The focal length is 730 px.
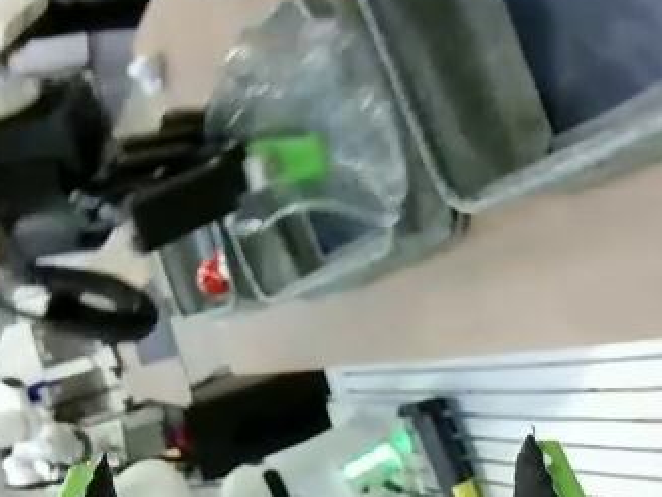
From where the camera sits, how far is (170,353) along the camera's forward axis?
7.151 feet

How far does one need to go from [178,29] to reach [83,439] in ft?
5.341

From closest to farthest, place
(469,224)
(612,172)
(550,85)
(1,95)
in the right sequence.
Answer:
(1,95) → (612,172) → (550,85) → (469,224)

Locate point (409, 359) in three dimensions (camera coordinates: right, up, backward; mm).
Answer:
(76, -105, -698)

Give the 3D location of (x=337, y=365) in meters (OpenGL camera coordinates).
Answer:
(0.008, -0.134, -0.841)

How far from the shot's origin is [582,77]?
0.420 metres

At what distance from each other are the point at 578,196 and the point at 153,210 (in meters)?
0.272

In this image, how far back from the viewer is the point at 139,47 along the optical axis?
3.962 ft

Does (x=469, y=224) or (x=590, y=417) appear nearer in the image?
(x=469, y=224)

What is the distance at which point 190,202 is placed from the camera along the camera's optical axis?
341mm

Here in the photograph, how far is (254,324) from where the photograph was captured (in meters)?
1.052

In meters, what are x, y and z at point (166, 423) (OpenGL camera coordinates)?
(-0.547, -0.584, -2.369)

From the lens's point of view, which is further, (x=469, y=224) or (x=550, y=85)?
(x=469, y=224)

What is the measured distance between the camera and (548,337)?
51.7 cm

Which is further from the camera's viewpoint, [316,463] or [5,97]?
[316,463]

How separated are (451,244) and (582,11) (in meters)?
0.233

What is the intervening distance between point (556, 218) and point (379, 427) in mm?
662

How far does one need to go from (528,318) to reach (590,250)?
9.0cm

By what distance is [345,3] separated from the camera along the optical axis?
55.4cm

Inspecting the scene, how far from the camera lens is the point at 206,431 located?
2.042 meters

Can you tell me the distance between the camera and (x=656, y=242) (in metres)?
0.409

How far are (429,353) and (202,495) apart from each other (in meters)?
0.467

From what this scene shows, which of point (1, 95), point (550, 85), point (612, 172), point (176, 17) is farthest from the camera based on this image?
point (176, 17)
